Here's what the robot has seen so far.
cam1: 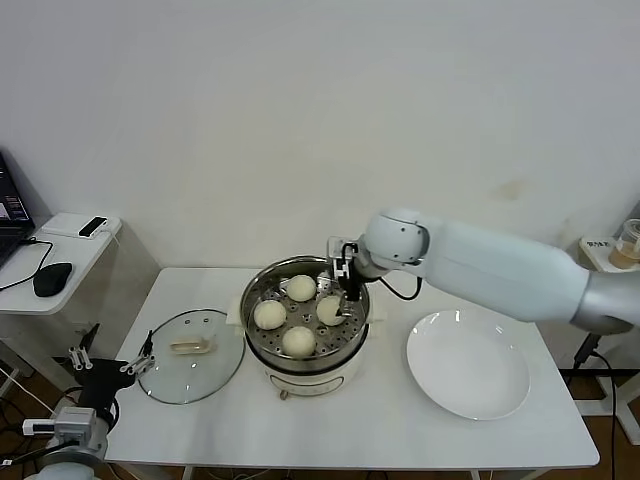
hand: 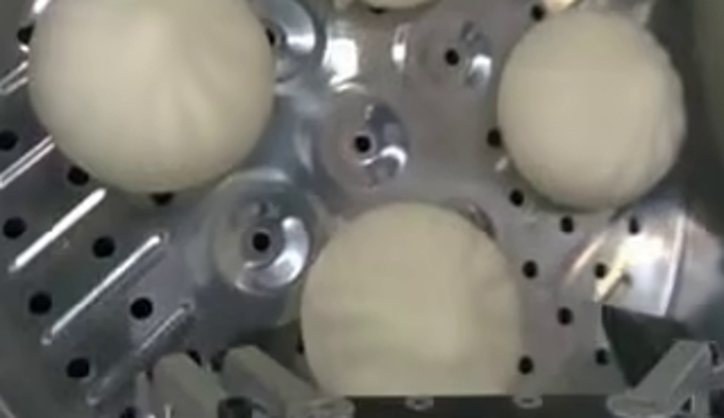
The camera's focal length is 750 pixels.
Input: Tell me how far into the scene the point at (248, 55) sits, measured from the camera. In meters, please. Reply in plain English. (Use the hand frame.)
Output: Looks like 0.233 m.
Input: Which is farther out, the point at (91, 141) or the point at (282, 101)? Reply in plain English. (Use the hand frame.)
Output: The point at (282, 101).
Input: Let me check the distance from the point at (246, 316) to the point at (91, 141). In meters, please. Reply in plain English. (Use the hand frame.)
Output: Close to 0.081 m.
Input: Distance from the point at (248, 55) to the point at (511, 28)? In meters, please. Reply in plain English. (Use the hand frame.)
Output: Estimated: 0.117 m.
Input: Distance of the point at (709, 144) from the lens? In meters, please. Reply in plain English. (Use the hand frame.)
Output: The camera is 0.277 m from the point at (709, 144).
